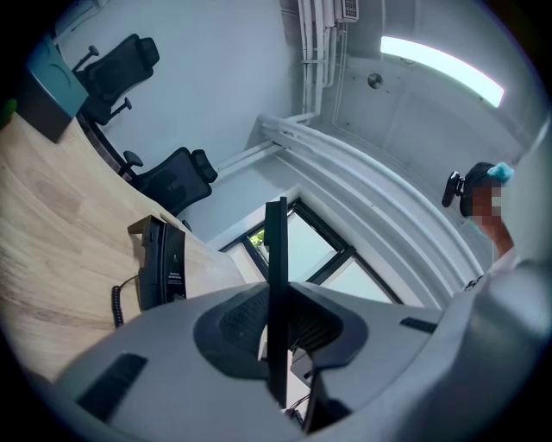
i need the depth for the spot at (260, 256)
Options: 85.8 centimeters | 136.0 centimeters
136.0 centimeters
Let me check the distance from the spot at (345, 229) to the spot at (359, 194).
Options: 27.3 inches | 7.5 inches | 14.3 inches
14.3 inches
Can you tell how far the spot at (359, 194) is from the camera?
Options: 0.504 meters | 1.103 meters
1.103 meters
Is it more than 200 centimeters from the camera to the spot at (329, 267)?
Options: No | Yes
No
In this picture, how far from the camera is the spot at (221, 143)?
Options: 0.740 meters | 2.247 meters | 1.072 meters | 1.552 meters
1.552 meters
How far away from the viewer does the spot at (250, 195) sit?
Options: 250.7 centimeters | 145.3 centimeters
145.3 centimeters
